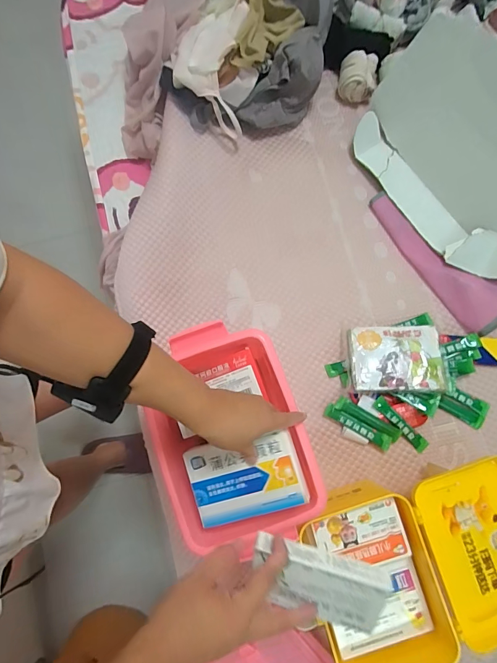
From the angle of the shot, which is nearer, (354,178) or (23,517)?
(23,517)

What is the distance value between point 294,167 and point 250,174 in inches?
3.55

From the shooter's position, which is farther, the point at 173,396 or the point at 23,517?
the point at 23,517

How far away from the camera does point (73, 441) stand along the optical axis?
1117mm

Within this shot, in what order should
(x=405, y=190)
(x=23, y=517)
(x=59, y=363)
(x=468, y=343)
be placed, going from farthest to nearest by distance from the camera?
(x=405, y=190) → (x=468, y=343) → (x=23, y=517) → (x=59, y=363)

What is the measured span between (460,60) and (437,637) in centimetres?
89.0

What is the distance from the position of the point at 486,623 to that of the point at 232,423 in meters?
0.47

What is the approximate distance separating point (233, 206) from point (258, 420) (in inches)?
18.18

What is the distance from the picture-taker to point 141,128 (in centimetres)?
71.1

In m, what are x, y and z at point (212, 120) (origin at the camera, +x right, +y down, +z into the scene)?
(-0.069, -0.407, 0.717)

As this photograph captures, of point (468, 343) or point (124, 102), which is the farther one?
point (124, 102)

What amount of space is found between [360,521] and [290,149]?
0.68 meters

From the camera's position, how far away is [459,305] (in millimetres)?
666

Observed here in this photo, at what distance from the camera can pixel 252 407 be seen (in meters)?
0.42

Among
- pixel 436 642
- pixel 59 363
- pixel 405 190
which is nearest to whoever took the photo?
pixel 59 363

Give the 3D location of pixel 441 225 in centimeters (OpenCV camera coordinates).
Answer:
(35.7, -19.6, 68.8)

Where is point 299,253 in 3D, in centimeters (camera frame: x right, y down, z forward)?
(9.7, -14.8, 70.8)

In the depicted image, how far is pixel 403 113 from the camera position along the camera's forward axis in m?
0.72

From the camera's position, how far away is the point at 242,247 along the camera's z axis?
0.71 meters

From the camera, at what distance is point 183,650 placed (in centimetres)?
30.0

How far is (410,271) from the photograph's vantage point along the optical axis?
691 mm

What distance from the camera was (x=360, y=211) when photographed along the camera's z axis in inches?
28.23

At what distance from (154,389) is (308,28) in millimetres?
736
